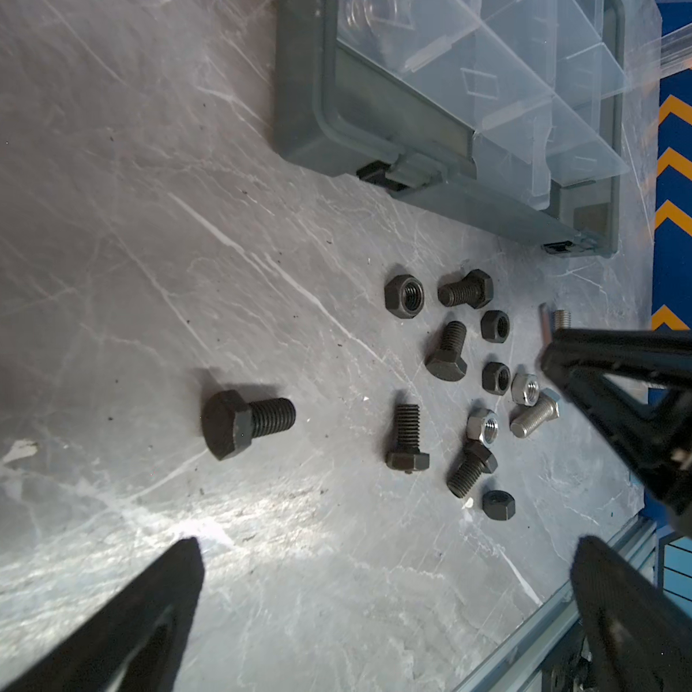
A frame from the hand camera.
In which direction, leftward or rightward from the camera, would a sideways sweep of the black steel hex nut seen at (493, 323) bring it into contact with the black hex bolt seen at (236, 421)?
leftward
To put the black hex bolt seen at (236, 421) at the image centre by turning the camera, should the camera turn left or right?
left
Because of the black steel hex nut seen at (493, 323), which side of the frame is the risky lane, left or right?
right
